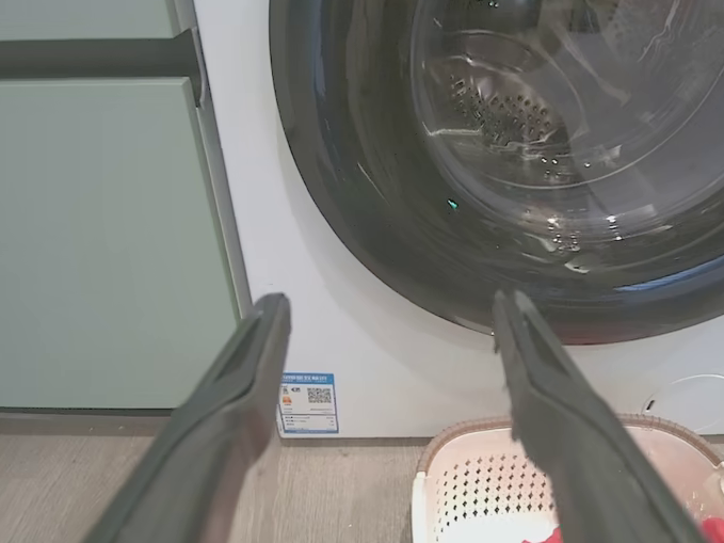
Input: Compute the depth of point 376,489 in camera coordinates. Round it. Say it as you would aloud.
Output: sixty-four centimetres
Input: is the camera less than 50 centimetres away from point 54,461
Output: no
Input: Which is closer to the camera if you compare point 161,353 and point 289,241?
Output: point 289,241
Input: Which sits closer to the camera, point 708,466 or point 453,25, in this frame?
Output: point 453,25
